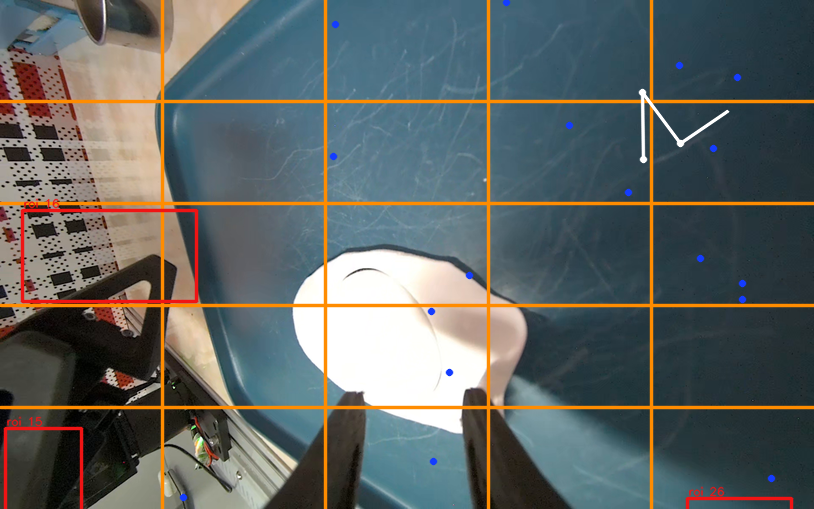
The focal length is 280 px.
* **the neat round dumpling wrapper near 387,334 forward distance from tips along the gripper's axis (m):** 0.045
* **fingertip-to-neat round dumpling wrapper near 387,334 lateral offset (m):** left by 0.012
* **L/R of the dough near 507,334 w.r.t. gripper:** right
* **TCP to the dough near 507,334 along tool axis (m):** 0.019
